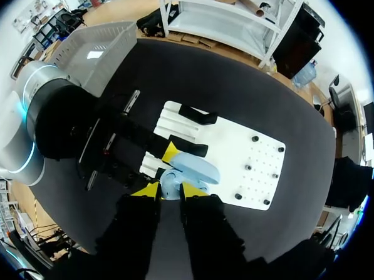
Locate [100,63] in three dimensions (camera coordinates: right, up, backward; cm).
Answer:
(-18.3, 16.4, -20.4)

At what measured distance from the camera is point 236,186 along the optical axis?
23.9 cm

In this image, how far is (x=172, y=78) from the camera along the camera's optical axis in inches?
10.83

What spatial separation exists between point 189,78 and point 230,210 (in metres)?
0.298

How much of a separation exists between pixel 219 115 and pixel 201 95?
0.185 feet

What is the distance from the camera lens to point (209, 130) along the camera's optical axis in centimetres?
25.4

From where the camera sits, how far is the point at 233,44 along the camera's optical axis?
102.5cm

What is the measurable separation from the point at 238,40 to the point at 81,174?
62.94 inches

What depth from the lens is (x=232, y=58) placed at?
1141mm

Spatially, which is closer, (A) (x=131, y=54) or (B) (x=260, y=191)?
(B) (x=260, y=191)

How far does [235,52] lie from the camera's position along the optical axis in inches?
45.61

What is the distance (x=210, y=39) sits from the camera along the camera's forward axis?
112.5cm

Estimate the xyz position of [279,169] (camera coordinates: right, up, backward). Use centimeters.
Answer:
(21.7, -6.9, -24.7)

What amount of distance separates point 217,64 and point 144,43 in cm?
21.9

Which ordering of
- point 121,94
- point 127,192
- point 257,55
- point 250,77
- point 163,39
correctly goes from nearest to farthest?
point 127,192
point 121,94
point 250,77
point 257,55
point 163,39

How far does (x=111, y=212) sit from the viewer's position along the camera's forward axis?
8.73 inches

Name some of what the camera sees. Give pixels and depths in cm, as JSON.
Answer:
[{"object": "open light-blue earbud case", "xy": [194, 168], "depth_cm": 11.0}]

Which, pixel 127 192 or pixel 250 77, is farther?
pixel 250 77
